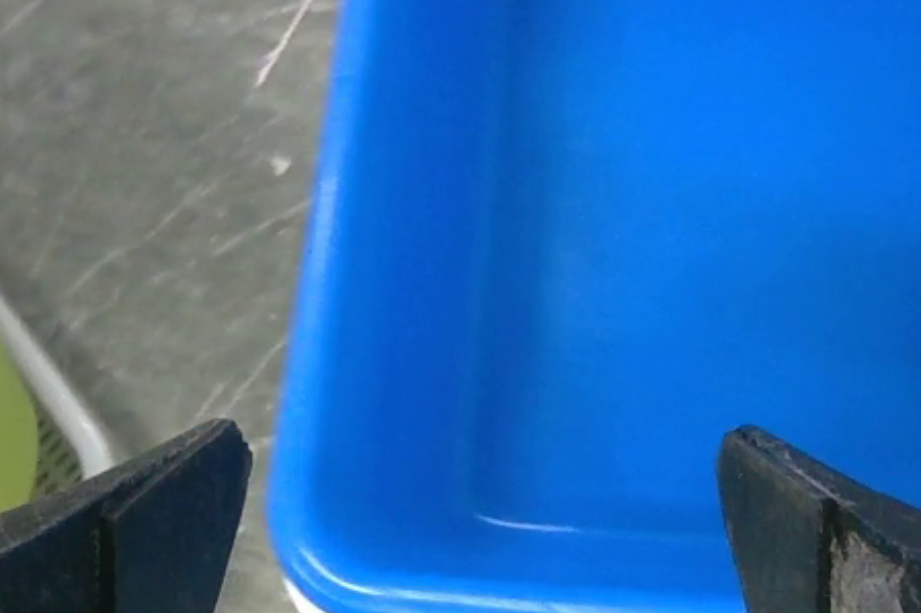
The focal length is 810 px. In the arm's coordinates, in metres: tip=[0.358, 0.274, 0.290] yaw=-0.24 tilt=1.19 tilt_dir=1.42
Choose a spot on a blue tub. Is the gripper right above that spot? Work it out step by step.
Blue tub: at (708, 144)
Where the gripper would land: (615, 524)
Error right in the image ≈ 0.052 m
Error up in the image ≈ 0.186 m
Image right, in the arm's axes = (cos(yaw), sin(yaw)) = (cos(-0.24), sin(-0.24)) = (0.971, -0.238)
Image up, in the arm's axes = (-sin(yaw), cos(yaw)) = (0.238, 0.971)
Move = error right * image right + error up * image up = 0.052 * (0.971, -0.238) + 0.186 * (0.238, 0.971) = (0.095, 0.168) m
Target = tip + move = (0.358, 0.274) + (0.095, 0.168) = (0.453, 0.442) m
Distance to move = sqrt(0.095^2 + 0.168^2) = 0.193 m
Lined up (within 0.02 m)? 0.193 >= 0.02, so no
